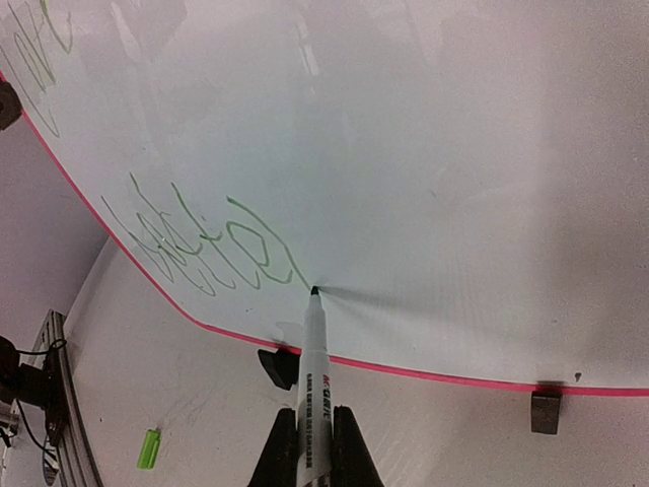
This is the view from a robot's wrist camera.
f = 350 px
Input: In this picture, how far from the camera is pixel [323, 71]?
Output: 7.7 cm.
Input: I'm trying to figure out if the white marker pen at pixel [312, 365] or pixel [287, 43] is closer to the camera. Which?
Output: Pixel [287, 43].
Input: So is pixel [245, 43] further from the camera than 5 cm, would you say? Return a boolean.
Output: True
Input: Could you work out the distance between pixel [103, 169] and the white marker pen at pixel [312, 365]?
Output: 15.0 cm.
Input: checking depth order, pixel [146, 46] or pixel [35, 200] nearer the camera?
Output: Pixel [146, 46].
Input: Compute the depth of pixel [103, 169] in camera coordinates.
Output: 16.3 cm.
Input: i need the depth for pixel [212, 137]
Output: 11.0 cm.
